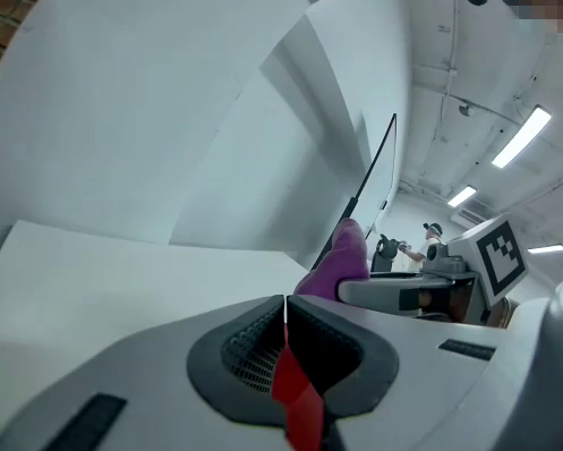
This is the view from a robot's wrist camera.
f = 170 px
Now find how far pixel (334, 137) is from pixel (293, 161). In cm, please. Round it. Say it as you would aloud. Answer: Thirty-seven centimetres
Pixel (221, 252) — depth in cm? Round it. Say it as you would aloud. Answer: Forty-five centimetres
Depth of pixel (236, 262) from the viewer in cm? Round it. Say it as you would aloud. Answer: Forty-five centimetres
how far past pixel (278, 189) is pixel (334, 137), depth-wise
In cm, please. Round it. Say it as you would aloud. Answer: Thirteen centimetres
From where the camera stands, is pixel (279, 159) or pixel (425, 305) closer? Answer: Pixel (425, 305)
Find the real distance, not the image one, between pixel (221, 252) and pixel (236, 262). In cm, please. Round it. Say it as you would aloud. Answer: Five centimetres
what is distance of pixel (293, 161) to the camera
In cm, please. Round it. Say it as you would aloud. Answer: Seventy-eight centimetres
